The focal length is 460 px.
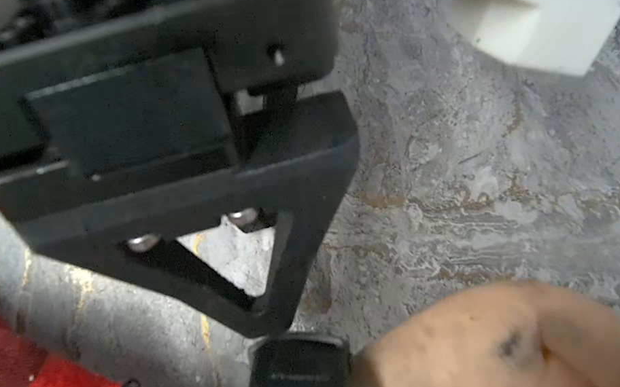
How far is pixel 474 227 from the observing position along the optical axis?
0.19 meters

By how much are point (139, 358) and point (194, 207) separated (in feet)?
0.36

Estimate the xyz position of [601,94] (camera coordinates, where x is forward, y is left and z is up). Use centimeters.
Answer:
(20.1, -12.6, 4.0)

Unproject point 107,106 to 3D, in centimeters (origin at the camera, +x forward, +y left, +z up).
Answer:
(7.5, 3.3, 1.3)

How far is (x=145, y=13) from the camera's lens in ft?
0.23

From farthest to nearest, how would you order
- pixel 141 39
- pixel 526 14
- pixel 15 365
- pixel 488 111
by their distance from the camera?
pixel 488 111 > pixel 15 365 > pixel 526 14 > pixel 141 39

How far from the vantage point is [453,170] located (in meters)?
0.19

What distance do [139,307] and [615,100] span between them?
0.707 feet

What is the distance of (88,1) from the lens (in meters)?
0.08

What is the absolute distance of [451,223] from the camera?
188 mm

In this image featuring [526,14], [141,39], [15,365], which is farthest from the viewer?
[15,365]

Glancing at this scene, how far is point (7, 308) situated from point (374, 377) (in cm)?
14.5

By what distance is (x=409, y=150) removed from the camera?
0.629 feet

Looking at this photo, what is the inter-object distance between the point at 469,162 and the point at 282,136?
0.406 feet

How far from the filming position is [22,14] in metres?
0.08

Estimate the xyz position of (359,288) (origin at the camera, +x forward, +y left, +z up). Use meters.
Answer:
(0.182, -0.020, -0.035)

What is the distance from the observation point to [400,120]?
0.19 meters

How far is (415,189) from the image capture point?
0.19 metres

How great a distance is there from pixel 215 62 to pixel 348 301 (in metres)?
0.12

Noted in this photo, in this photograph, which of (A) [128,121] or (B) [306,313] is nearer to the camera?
(A) [128,121]

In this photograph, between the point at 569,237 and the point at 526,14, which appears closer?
the point at 526,14

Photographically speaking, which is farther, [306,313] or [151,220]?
[306,313]

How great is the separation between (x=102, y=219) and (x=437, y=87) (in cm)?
15.2
